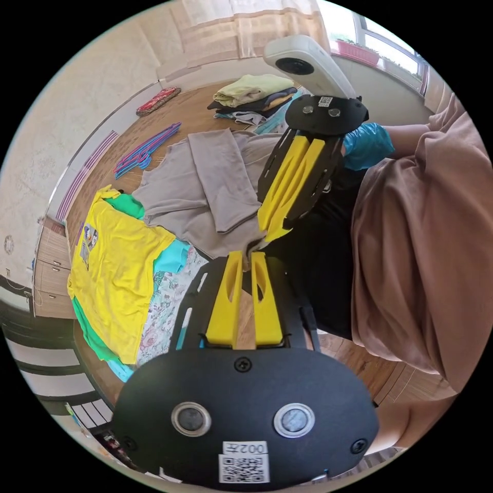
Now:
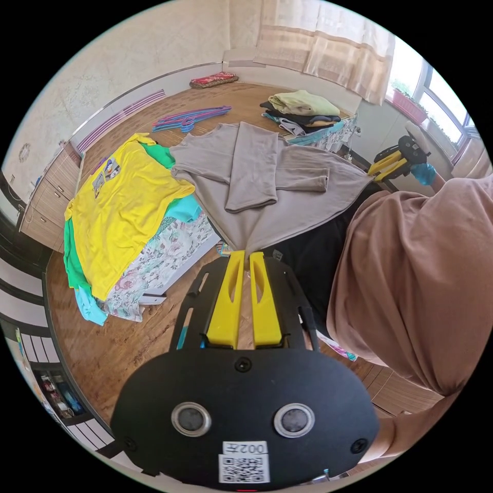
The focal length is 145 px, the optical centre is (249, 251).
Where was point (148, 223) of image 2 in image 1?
[142, 285]
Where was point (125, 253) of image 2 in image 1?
[134, 318]
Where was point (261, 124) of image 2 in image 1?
[216, 127]
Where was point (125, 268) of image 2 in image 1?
[141, 330]
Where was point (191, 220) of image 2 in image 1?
[180, 266]
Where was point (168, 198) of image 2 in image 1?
[151, 255]
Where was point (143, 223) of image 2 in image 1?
[137, 286]
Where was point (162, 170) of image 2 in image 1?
[134, 223]
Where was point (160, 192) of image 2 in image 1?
[140, 249]
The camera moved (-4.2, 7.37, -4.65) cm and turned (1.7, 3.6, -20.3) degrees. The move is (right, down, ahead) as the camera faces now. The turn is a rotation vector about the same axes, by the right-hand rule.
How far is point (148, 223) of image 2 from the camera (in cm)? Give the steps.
Match in image 1: (142, 285)
Lens distortion: too large to triangulate
Depth ≈ 36.5 cm
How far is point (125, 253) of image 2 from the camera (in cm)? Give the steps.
Match in image 1: (134, 318)
Lens distortion: too large to triangulate
Depth ≈ 36.2 cm
